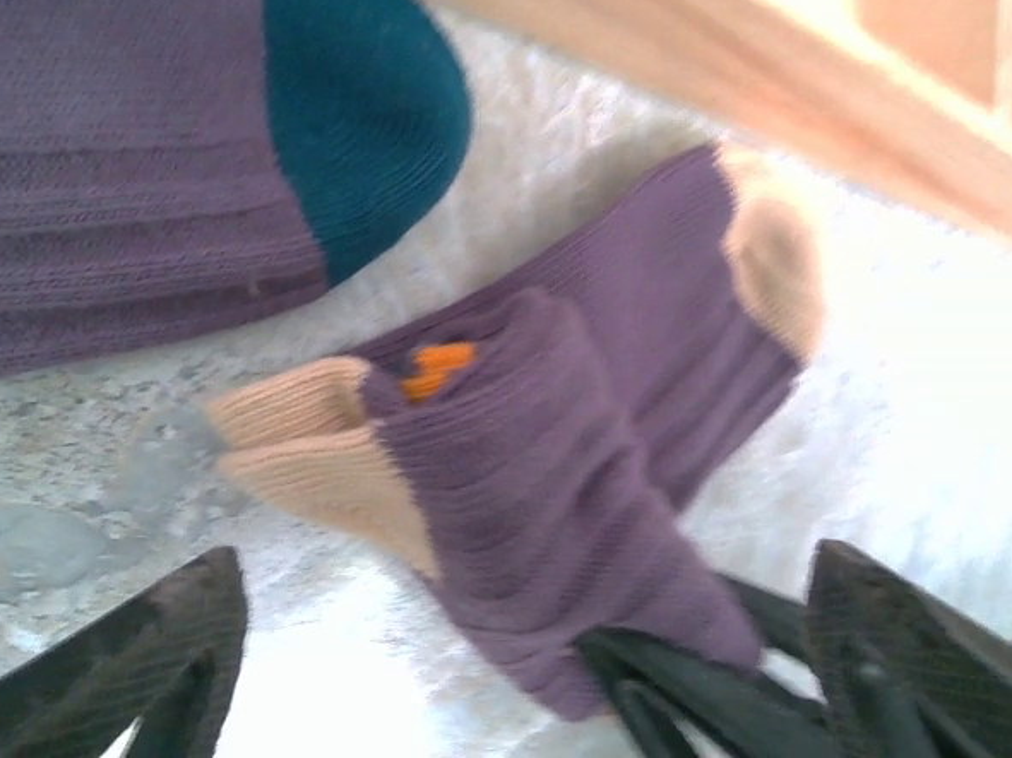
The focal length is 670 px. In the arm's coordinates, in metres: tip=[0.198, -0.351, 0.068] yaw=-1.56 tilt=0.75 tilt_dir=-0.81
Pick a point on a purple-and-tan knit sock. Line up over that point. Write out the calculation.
Purple-and-tan knit sock: pixel (504, 483)
Going straight down, the gripper lands at: (438, 537)
Error right in the picture ≈ 0.009 m
Error up in the picture ≈ 0.010 m
Picture right, in the arm's axes = (cos(yaw), sin(yaw)) = (cos(-1.56), sin(-1.56)) = (0.011, -1.000)
Picture up, in the arm's axes = (-sin(yaw), cos(yaw)) = (1.000, 0.011)
Move = error right × picture right + error up × picture up = 0.009 × (0.011, -1.000) + 0.010 × (1.000, 0.011) = (0.010, -0.009) m
New position = tip + move = (0.198, -0.351) + (0.010, -0.009) = (0.208, -0.360) m
Distance to move = √(0.010² + (-0.009)²) = 0.013 m
Lined up to begin with (within 0.02 m)? 0.013 < 0.02, so yes
